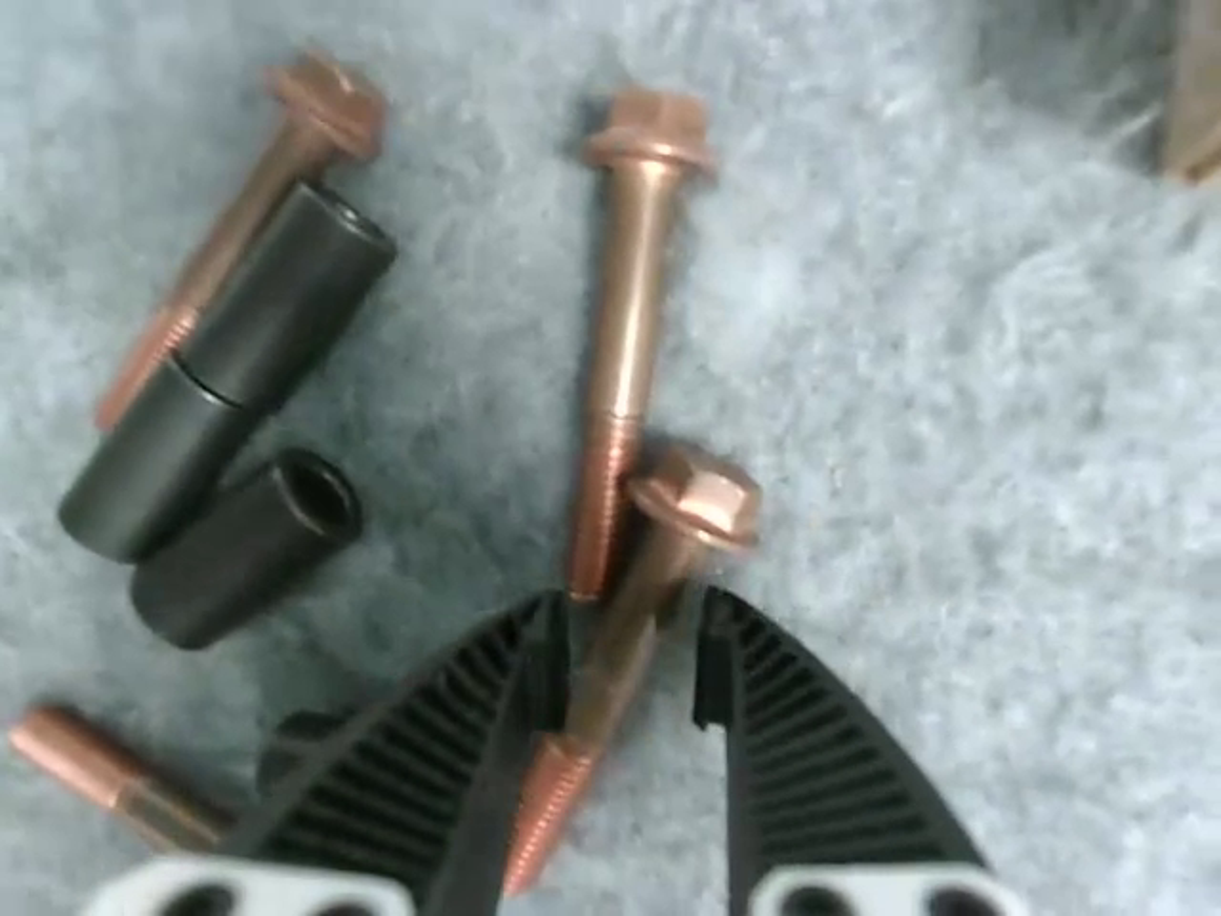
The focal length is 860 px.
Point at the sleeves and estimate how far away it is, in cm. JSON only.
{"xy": [245, 550], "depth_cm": 12.9}
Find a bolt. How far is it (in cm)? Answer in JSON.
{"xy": [691, 502], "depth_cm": 11.7}
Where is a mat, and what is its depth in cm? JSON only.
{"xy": [993, 380], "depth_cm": 11.8}
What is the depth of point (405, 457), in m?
0.139
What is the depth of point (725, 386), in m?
0.126
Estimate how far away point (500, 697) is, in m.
0.098
